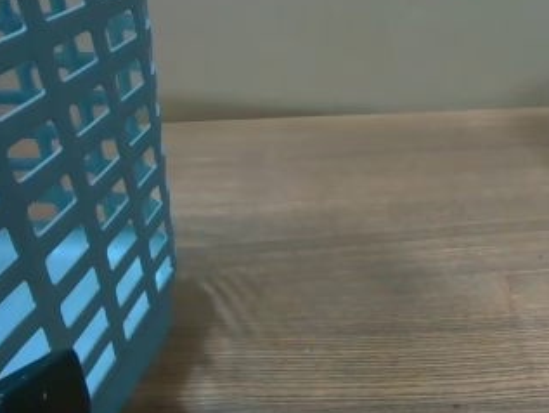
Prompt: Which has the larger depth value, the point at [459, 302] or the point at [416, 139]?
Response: the point at [416, 139]

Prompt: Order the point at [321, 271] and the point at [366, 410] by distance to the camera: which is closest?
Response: the point at [366, 410]

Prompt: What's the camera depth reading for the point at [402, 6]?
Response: roughly 558 millimetres

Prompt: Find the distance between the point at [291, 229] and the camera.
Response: roughly 444 millimetres

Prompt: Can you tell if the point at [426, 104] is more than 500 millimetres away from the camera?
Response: yep

